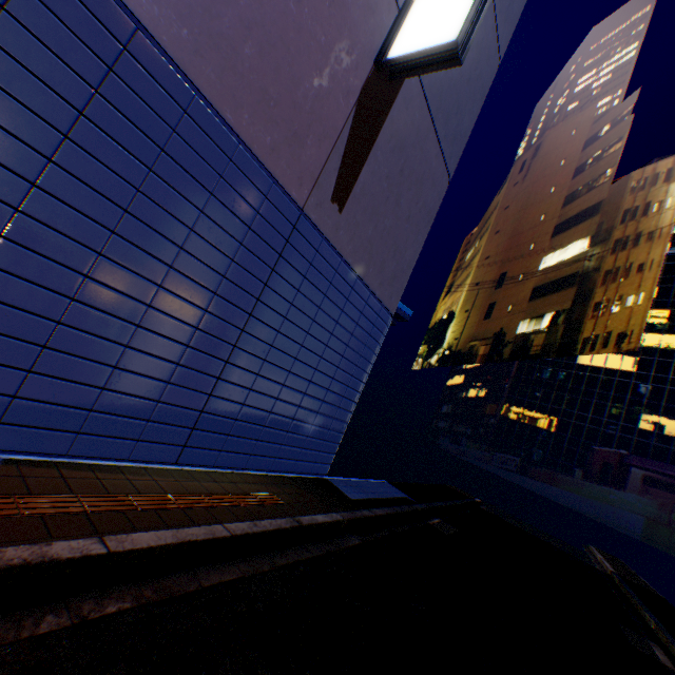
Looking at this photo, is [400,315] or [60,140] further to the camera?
[400,315]

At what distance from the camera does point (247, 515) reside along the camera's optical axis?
4492 mm

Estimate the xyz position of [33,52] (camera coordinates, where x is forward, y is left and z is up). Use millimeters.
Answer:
(2924, 2636, 2472)

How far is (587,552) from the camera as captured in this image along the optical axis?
1897 centimetres

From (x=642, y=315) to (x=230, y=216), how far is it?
74.3ft

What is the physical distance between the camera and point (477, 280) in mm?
42719

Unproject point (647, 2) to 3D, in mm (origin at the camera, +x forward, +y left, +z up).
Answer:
(32719, -30009, 32463)

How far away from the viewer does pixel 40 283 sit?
10.9 feet

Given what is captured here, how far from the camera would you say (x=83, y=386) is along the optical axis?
12.6ft

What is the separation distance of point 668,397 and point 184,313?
111 m

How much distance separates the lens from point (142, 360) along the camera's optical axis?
4.29 m

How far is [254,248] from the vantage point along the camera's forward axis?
519 centimetres

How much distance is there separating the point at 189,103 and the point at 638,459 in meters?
108

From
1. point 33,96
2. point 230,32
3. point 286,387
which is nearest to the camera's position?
point 33,96

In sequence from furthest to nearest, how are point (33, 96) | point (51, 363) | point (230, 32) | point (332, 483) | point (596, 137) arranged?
point (596, 137), point (332, 483), point (230, 32), point (51, 363), point (33, 96)

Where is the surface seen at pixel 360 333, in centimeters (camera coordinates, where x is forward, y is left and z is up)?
(812, -55, 9)

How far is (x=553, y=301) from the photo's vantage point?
26297mm

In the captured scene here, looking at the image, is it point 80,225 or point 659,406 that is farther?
point 659,406

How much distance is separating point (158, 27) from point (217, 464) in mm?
5808

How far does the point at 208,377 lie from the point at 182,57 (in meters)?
3.99

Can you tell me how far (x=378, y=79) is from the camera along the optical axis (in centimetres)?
646

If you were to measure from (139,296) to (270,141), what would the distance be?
291 cm

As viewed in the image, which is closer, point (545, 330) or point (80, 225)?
point (80, 225)
